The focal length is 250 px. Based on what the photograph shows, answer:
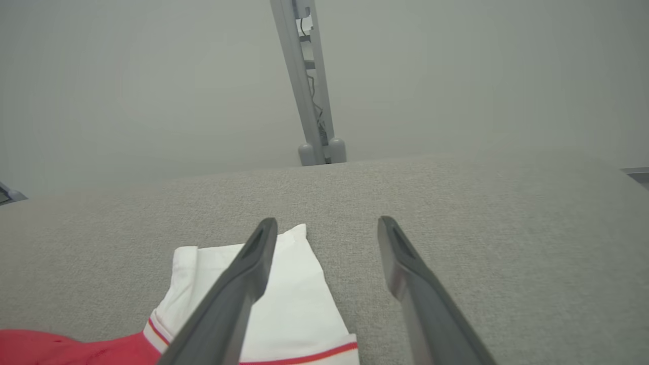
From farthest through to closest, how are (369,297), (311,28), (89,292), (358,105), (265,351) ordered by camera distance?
(358,105)
(311,28)
(89,292)
(369,297)
(265,351)

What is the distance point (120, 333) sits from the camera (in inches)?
7.29

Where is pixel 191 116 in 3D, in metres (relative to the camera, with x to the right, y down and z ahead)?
(-0.304, -0.149, 0.575)

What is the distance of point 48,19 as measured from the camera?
0.441 metres

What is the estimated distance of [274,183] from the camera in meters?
0.318

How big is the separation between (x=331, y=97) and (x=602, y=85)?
1.827 ft

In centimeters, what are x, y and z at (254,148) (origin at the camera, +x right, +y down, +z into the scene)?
(-17.4, -8.1, 63.2)

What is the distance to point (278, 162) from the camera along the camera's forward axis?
0.662 metres

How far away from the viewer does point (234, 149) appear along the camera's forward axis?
0.634 meters

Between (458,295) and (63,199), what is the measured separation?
1.826 feet

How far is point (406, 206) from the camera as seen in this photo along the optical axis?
0.814 feet

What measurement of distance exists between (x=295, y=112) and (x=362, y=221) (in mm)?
396

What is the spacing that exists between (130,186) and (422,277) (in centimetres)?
44.8

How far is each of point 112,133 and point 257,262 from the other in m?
0.738

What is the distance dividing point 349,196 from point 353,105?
346 millimetres

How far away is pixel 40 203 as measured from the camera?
1.273ft

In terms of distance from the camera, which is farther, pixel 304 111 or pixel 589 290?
pixel 304 111

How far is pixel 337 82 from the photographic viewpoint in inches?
20.84

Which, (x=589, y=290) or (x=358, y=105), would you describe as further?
(x=358, y=105)

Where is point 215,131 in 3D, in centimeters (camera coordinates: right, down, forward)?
(-25.8, -11.9, 60.1)

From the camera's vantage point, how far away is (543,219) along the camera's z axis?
0.216 metres

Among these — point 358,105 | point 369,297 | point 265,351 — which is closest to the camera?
point 265,351

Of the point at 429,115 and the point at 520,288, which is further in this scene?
the point at 429,115
